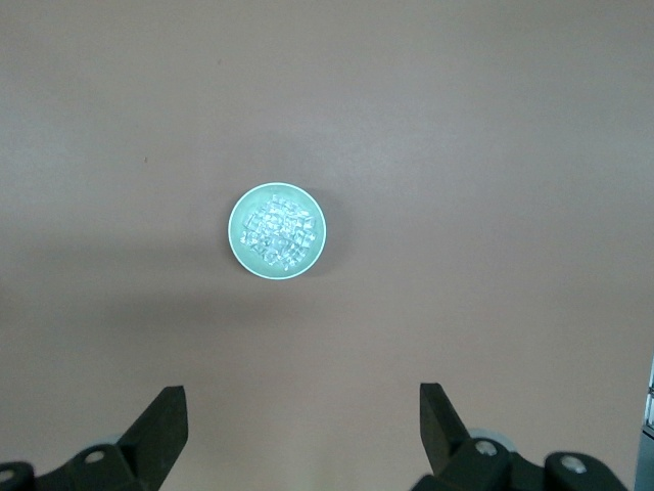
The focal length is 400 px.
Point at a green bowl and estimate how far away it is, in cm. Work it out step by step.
Position in the image: (258, 196)
Opposite edges: (242, 196), (311, 265)
Size in the image = √((311 - 242)² + (265 - 196)²) = 98 px
Physical size ≈ 13.6 cm
Distance = focal length · physical size / size in the image = 400 · 13.6 / 98 = 55.5 cm
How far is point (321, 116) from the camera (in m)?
0.582
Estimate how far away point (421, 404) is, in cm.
14.5
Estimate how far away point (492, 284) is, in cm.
63.6
